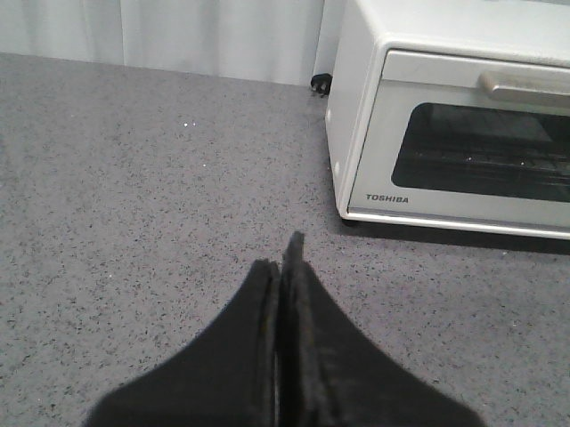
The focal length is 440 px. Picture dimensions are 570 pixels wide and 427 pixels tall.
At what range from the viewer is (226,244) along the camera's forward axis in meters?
0.422

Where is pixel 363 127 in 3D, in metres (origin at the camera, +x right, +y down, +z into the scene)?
(0.066, -0.056, 0.370)

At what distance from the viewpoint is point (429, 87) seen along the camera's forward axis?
346 mm

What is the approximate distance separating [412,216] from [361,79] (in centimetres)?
14.2

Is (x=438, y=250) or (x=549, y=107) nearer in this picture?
(x=549, y=107)

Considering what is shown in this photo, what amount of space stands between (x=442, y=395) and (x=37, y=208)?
46.1 cm

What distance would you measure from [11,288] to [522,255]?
0.477 metres

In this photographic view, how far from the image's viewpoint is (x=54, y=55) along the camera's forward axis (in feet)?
2.394

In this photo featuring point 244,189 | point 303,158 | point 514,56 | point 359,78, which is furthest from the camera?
point 303,158

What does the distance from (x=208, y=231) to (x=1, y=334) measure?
185 mm

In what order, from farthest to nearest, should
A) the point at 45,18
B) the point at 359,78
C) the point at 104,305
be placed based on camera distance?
the point at 45,18, the point at 359,78, the point at 104,305

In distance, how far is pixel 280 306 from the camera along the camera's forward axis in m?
0.113

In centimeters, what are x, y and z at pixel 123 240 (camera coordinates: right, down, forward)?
(-15.3, 4.4, 41.3)

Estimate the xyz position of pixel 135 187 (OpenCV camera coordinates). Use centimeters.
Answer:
(-16.4, -0.7, 48.0)

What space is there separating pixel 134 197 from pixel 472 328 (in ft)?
1.147

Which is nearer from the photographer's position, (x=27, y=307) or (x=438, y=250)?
(x=27, y=307)

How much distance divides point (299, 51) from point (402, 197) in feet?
1.298

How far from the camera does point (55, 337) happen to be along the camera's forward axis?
327mm

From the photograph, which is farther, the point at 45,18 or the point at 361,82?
the point at 45,18

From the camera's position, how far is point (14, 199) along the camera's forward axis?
0.444 meters

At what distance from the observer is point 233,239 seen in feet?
1.408

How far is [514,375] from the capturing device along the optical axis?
1.113 feet

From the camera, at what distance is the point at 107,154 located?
52.4 centimetres
